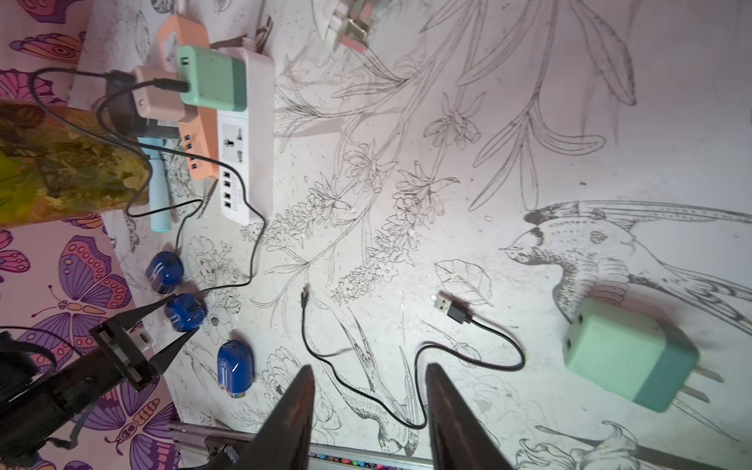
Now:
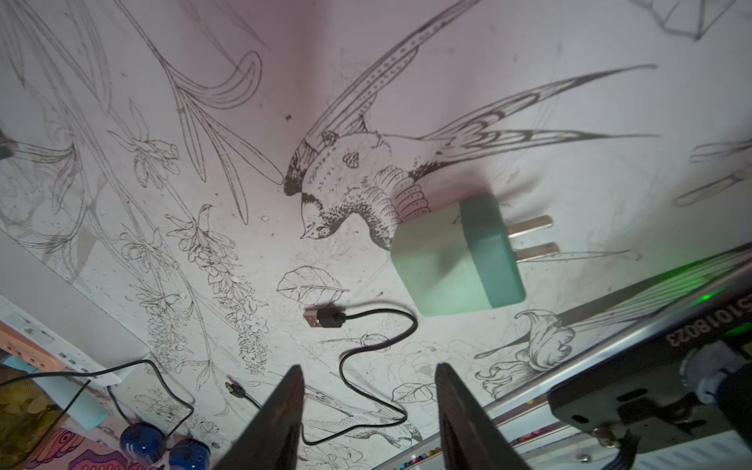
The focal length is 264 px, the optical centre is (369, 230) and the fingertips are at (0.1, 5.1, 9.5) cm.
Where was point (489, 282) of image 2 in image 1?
[650, 384]
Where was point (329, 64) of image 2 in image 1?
[646, 182]
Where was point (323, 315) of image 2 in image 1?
[457, 306]
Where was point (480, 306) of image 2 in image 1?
[624, 393]
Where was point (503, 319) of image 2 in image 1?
[592, 416]
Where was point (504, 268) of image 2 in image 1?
[671, 385]
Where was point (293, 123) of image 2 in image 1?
[582, 189]
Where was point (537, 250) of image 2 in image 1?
[693, 392]
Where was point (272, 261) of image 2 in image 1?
[457, 244]
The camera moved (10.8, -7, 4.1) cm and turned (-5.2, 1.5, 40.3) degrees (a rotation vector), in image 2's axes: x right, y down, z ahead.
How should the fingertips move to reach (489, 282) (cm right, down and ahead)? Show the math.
Same point in image 1: (650, 384)
Lens distortion: small
With the camera's turn undone = (650, 384) rotated by (5.2, -1.5, -40.3) degrees = (656, 149)
Parallax in x = 656 - 489 = 167 px
Pixels from centre = 656 - 369 = 287 px
Depth = (focal length * move right - pixels from centre * move ahead) / parallax = (264 * 10.8 - 287 * 4.1) / 167 = (2851.2 - 1176.7) / 167 = 1674.5 / 167 = 10.0 cm
Right of the camera = (x - centre x) * depth / focal length = (489 - 369) * 10.0 / 264 = 4.5 cm
Down from the camera = (y - centre y) * depth / focal length = (282 - 230) * 10.0 / 264 = 2.0 cm
From the fingertips = (right, down, depth) - fingertips = (4.5, 2.0, 10.0) - (0.1, 5.1, 9.5) = (4.4, -3.1, 0.5) cm
Would the fingertips close on that exact spot? no
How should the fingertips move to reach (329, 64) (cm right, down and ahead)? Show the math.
Same point in image 1: (646, 182)
Lens distortion: small
With the camera's turn undone = (646, 182) rotated by (5.2, -1.5, -40.3) degrees = (540, -12)
Parallax in x = 540 - 329 = 211 px
Pixels from centre = 540 - 369 = 171 px
Depth = (focal length * move right - pixels from centre * move ahead) / parallax = (264 * 10.8 - 171 * 4.1) / 211 = (2851.2 - 701.1) / 211 = 2150.1 / 211 = 10.2 cm
Right of the camera: about -1.5 cm
Down from the camera: about -6.0 cm
From the fingertips = (right, down, depth) - fingertips = (-1.5, -6.0, 10.2) - (0.1, 5.1, 9.5) = (-1.6, -11.1, 0.7) cm
Would the fingertips close on that exact spot? no
